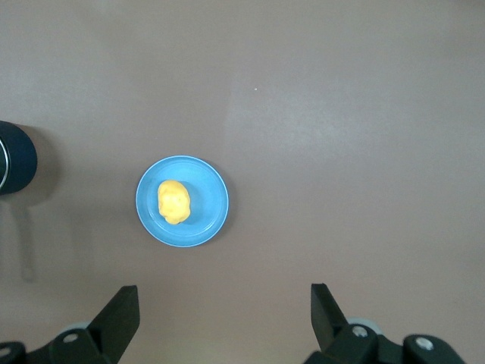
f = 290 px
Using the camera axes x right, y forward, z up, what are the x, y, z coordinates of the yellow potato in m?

-0.139, 0.587, -0.032

